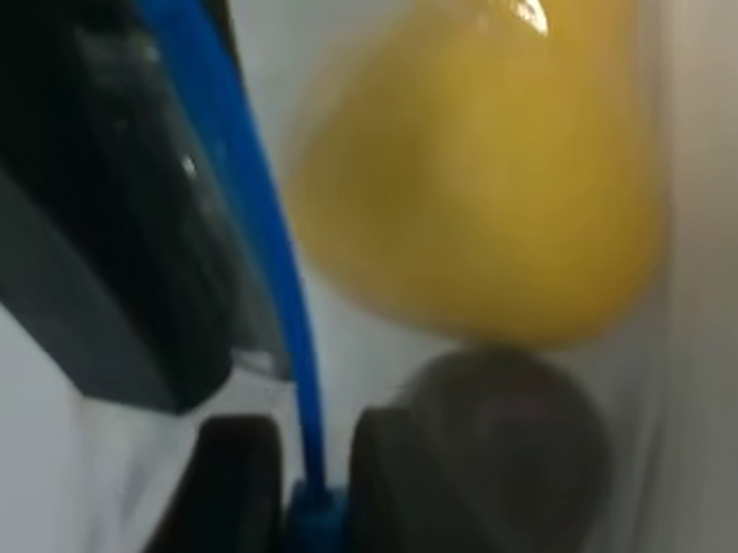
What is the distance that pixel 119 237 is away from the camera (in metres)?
0.116

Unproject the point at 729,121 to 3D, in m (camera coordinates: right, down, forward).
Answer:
(0.063, -0.027, 0.251)

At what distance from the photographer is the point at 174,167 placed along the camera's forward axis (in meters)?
0.118

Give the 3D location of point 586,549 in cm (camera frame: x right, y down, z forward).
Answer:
(4.3, 5.4, 29.3)

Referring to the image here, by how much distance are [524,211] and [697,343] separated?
0.064 m

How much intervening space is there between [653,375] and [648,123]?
0.195 ft

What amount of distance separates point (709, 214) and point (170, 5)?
16.8 centimetres

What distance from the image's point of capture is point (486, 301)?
23.0 cm

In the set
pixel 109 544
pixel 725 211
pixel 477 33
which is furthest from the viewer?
pixel 109 544

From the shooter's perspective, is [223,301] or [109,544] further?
[109,544]

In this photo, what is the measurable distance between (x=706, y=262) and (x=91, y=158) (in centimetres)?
16.8

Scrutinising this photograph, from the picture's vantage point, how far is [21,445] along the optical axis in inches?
19.25

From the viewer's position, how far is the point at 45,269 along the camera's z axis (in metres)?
0.122

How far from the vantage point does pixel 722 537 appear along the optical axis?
263mm

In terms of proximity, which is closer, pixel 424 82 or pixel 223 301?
pixel 223 301

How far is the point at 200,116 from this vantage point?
0.373ft

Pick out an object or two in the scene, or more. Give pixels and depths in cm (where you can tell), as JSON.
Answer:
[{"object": "blue zip strip", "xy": [251, 202]}, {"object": "yellow pear", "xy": [489, 144], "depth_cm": 20.9}, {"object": "dark fruit", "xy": [512, 431]}]

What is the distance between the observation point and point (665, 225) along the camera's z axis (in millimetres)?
236
